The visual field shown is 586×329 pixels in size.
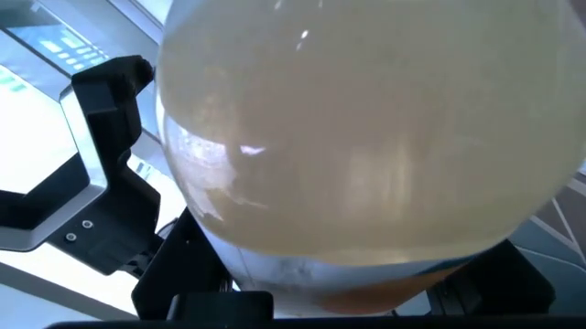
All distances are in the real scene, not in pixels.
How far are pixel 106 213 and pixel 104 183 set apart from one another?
0.03m

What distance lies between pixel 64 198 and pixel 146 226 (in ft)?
0.23

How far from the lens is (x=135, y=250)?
0.28 m

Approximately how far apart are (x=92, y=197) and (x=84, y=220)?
0.03 meters

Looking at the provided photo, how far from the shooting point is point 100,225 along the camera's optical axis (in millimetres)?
259

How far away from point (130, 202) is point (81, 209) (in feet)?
0.12

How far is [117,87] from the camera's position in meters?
0.21

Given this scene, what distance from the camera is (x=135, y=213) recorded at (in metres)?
0.27

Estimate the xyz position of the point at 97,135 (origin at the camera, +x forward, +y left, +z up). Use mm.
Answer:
(220, 145, 21)

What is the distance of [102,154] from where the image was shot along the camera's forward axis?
229 mm

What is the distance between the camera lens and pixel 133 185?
0.27 m

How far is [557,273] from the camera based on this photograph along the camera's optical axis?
0.94 m

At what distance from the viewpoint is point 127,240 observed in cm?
27.5

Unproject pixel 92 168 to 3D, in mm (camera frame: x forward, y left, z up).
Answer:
(234, 159, -4)
